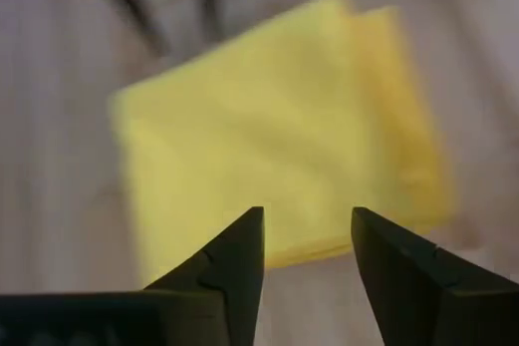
> What lateral correction lines the TCP up with the towel at (x=278, y=146) (centimeters)? Number only. Positive means right.
-1.5
> Does the TCP fall short of the towel at (x=278, y=146) after 13 cm along its heading? Yes or no?
no
